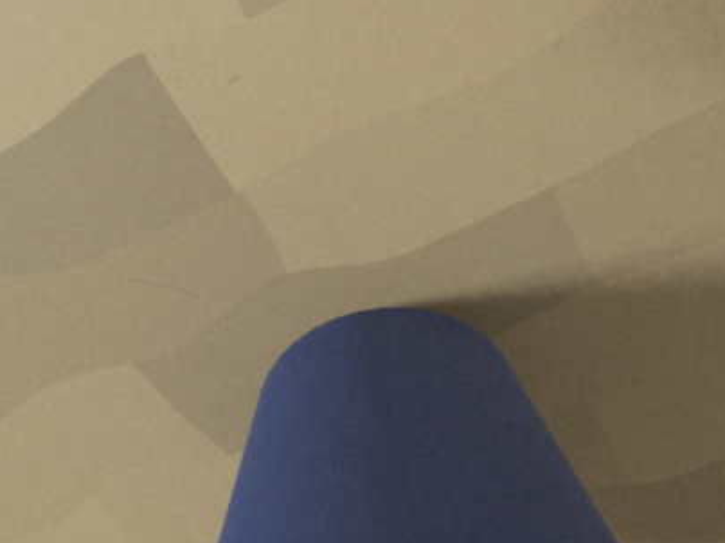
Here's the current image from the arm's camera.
> Looking at this photo, what's the depth of the cup near (414, 489) in centimeters? Round it.
~16 centimetres.
> From where this photo was taken, how far away is pixel (715, 536) in centimeters? Round it.
~26 centimetres.
> How far away does pixel (171, 360) sit from the point where this was shot in centimeters? Round it.
~22 centimetres.
> Which is the more faraway one, pixel (409, 466) or pixel (634, 362)?
Pixel (634, 362).
> Pixel (294, 434) is how far from the camera in centimeters? Round it.
~19 centimetres.
> From the camera's viewpoint, is pixel (391, 504) closer in than pixel (121, 445)?
Yes.
> Estimate the true distance between the cup near (414, 489) and pixel (294, 434). [centimeters] Round it.
~3 centimetres.
